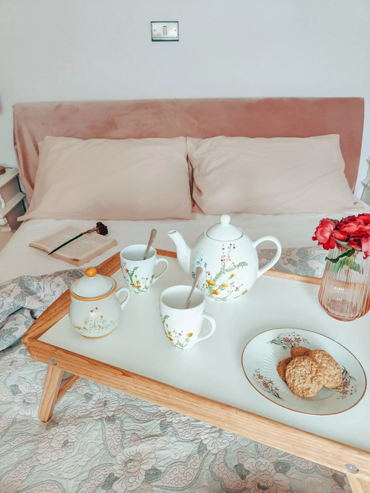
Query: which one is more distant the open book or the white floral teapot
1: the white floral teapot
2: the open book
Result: 2
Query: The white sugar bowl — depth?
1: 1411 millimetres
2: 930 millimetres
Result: 2
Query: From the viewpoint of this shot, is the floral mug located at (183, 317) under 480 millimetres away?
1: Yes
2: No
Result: 2
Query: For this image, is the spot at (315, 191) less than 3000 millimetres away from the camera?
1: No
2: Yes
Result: 2
